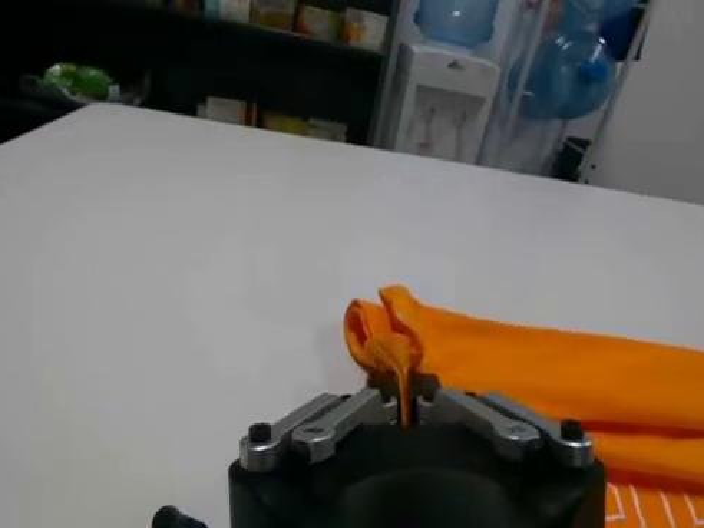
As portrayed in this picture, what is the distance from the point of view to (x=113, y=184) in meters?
0.39

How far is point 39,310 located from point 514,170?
2037 mm

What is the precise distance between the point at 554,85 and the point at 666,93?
79.0 cm

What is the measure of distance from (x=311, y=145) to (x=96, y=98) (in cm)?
134.3

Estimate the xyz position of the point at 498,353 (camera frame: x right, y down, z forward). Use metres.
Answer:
(0.085, 0.052, 0.268)

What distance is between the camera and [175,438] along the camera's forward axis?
0.613ft

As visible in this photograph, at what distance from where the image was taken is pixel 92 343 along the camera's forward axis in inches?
8.88

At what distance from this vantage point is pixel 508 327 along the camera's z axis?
0.894ft

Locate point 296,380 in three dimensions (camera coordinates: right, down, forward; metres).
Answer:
(-0.026, 0.055, 0.225)

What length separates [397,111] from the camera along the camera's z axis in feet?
5.26

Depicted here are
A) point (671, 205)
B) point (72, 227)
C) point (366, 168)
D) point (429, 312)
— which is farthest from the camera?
point (671, 205)

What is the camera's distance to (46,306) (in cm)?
24.4

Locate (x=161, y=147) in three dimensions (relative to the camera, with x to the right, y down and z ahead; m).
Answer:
(-0.191, -0.117, 0.484)

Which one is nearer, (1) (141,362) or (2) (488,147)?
(1) (141,362)

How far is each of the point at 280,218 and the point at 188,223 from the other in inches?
2.75

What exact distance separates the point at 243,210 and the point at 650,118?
2.16 metres

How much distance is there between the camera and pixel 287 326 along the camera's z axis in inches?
10.27

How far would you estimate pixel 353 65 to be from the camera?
179.0cm

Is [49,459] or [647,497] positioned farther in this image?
[647,497]

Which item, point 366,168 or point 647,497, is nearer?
point 647,497

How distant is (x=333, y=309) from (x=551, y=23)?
1647 millimetres

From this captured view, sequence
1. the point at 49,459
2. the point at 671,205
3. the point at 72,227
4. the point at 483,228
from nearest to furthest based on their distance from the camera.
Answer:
the point at 49,459 → the point at 72,227 → the point at 483,228 → the point at 671,205

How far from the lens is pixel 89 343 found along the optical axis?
22.5 centimetres
